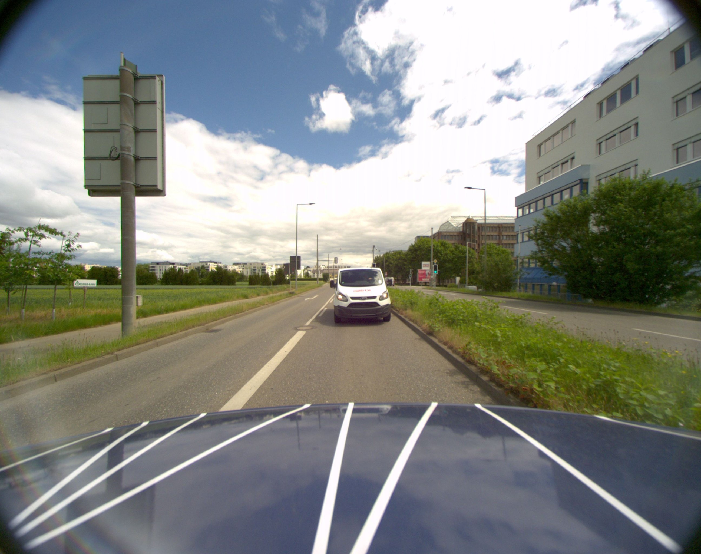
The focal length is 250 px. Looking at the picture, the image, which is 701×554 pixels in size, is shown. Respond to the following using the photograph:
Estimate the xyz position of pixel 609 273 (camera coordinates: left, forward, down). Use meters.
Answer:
(-11.84, 11.33, -0.31)

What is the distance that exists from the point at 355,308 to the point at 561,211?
41.1 ft

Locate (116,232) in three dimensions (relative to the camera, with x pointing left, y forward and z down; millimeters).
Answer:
(6289, 6566, -1264)

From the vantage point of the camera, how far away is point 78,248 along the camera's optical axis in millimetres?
13796

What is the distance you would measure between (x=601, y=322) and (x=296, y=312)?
1224 centimetres

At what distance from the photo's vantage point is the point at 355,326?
27.7ft

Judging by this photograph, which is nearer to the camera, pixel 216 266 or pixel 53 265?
pixel 53 265

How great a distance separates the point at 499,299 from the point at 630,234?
8.12 meters

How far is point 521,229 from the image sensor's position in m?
34.8

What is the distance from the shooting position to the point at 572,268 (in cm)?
1301

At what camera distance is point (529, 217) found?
108 ft

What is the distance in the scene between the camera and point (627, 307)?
10.8 metres

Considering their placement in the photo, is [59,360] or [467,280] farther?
[467,280]

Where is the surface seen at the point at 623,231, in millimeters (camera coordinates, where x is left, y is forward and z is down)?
(-11642, 10560, -2048)

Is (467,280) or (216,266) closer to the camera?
(467,280)

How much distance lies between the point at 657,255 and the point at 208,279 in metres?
74.6

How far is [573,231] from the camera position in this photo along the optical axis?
12.3 m

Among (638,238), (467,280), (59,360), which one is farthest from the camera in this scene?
(467,280)

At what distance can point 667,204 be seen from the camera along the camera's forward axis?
10.2 metres

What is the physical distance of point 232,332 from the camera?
806cm

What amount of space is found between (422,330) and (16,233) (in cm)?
2045

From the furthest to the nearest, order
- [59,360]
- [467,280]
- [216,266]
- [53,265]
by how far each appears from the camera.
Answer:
[216,266] → [467,280] → [53,265] → [59,360]

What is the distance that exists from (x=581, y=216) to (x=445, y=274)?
5228cm
